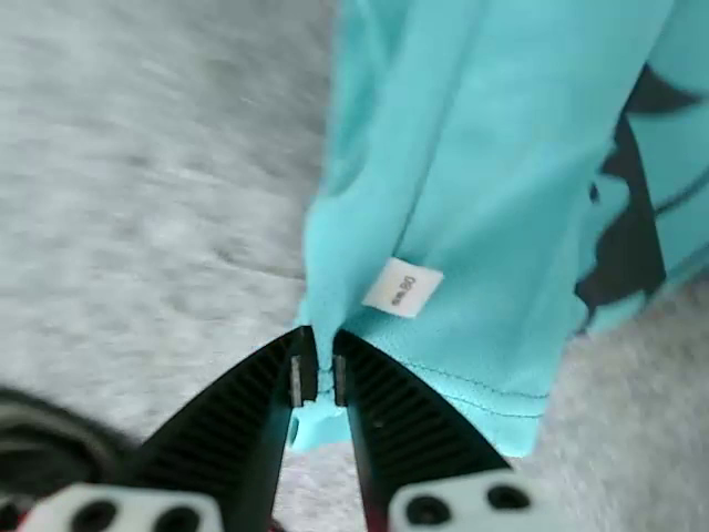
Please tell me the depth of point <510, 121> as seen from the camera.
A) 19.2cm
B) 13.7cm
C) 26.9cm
B

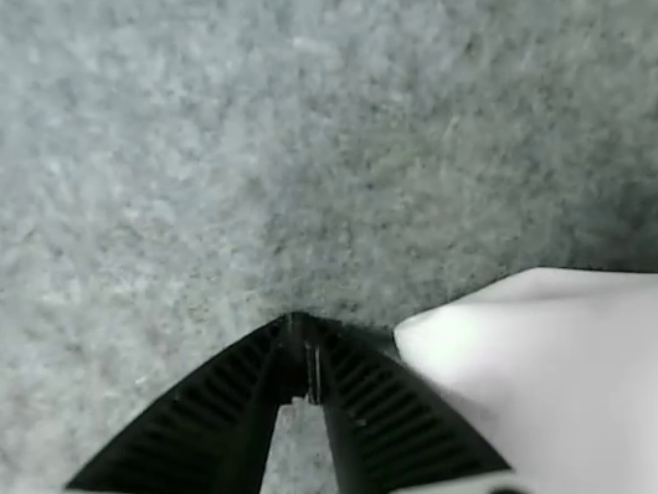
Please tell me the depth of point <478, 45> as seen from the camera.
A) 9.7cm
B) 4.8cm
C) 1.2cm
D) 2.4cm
A

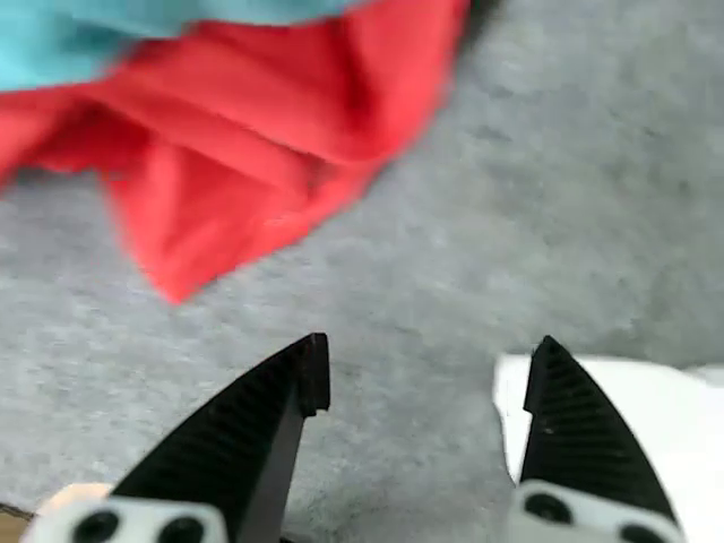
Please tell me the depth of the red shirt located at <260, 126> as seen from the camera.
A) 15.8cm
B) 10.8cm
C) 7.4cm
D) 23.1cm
A

